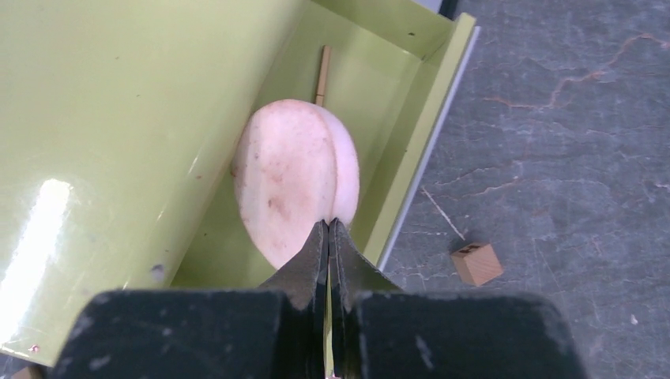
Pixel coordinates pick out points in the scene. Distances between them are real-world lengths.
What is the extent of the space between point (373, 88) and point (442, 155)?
121 mm

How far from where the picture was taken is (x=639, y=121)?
0.376 meters

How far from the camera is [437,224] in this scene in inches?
13.44

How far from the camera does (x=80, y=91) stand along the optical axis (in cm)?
13.7

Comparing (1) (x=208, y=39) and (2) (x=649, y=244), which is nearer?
(1) (x=208, y=39)

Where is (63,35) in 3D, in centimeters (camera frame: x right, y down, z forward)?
(-10.8, -6.2, 13.6)

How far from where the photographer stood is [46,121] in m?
0.133

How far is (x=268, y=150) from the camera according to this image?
0.540ft

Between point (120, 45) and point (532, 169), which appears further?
point (532, 169)

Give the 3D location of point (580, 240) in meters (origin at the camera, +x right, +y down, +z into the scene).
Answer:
(0.259, 0.052, 0.355)

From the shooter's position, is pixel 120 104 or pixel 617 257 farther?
pixel 617 257

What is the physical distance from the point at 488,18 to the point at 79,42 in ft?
1.245

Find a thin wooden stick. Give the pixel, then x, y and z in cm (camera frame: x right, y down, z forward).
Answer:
(322, 75), at (-0.8, -8.8, 26.0)

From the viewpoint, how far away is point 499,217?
349 millimetres

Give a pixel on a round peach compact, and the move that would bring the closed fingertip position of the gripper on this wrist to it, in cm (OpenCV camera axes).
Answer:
(296, 189), offset (-1.5, -1.7, 0.5)

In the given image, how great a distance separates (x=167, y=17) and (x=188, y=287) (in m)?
0.168

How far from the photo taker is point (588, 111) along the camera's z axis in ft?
1.215

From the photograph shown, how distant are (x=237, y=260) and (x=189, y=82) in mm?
134

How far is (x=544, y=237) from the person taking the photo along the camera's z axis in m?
0.351
